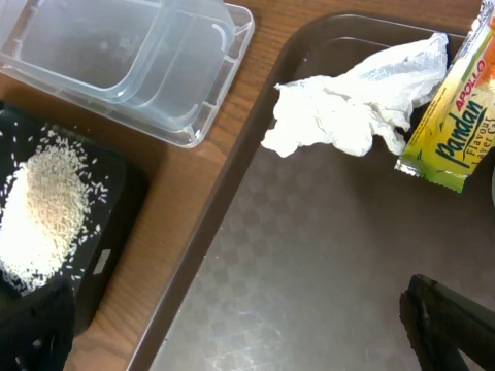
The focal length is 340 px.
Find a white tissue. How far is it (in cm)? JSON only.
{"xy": [347, 107], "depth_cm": 23.4}
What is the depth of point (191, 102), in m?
0.289
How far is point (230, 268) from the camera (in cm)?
26.8
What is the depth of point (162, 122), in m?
0.289
